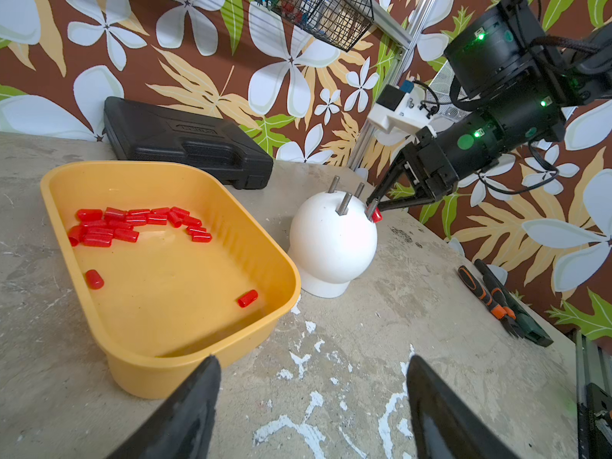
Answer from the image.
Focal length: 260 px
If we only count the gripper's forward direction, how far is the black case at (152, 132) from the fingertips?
328 millimeters
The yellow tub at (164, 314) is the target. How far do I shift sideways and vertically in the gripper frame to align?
141 millimeters left, 89 millimeters down
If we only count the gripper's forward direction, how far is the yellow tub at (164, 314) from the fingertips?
116 millimeters
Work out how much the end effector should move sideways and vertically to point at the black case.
239 millimeters left, 31 millimeters up
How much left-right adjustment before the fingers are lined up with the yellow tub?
141 millimeters left
